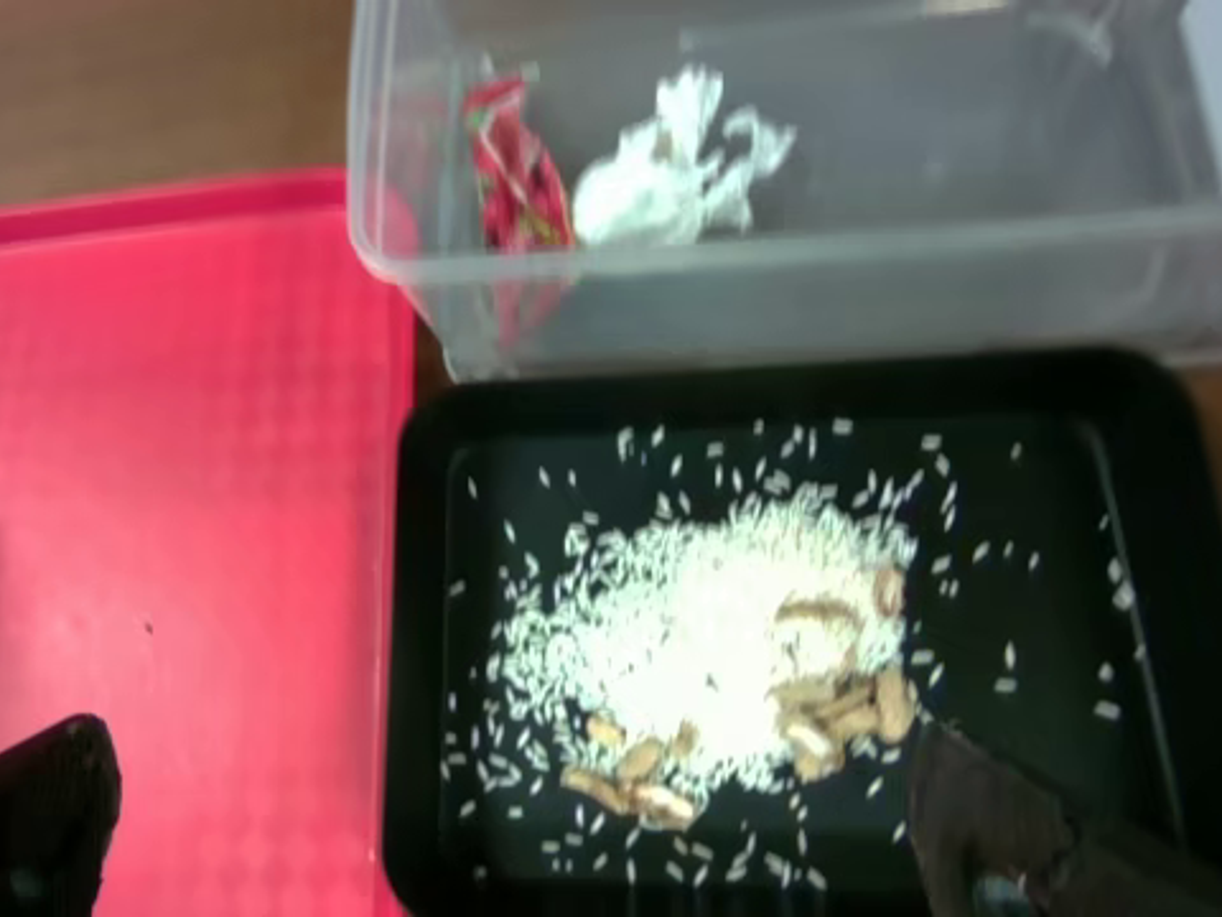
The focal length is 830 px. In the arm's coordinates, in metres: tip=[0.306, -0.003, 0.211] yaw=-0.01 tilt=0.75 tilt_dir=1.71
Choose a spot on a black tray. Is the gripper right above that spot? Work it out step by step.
Black tray: pixel (1098, 497)
Going straight down, the gripper lands at: (595, 737)
Offset right in the image ~ 0.185 m
Offset up in the image ~ 0.085 m
Image right, in the arm's axes = (cos(yaw), sin(yaw)) = (cos(-0.01), sin(-0.01)) = (1.000, -0.010)
Image up, in the arm's axes = (-sin(yaw), cos(yaw)) = (0.010, 1.000)
Move = offset right * image right + offset up * image up = 0.185 * (1.000, -0.010) + 0.085 * (0.010, 1.000) = (0.186, 0.083) m
Goal = tip + move = (0.306, -0.003) + (0.186, 0.083) = (0.492, 0.080) m
Length of the move = sqrt(0.186**2 + 0.083**2) = 0.204 m
Lined up (within 0.02 m)? 0.204 >= 0.02, so no
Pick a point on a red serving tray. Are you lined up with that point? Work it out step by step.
Red serving tray: pixel (87, 531)
Going straight down, the gripper lands at: (595, 737)
Offset right in the image ~ -0.222 m
Offset up in the image ~ 0.083 m
Image right, in the arm's axes = (cos(yaw), sin(yaw)) = (cos(-0.01), sin(-0.01)) = (1.000, -0.010)
Image up, in the arm's axes = (-sin(yaw), cos(yaw)) = (0.010, 1.000)
Move = offset right * image right + offset up * image up = -0.222 * (1.000, -0.010) + 0.083 * (0.010, 1.000) = (-0.221, 0.085) m
Goal = tip + move = (0.306, -0.003) + (-0.221, 0.085) = (0.085, 0.082) m
Length of the move = sqrt((-0.221)**2 + 0.085**2) = 0.237 m
Lined up (within 0.02 m)? 0.237 >= 0.02, so no
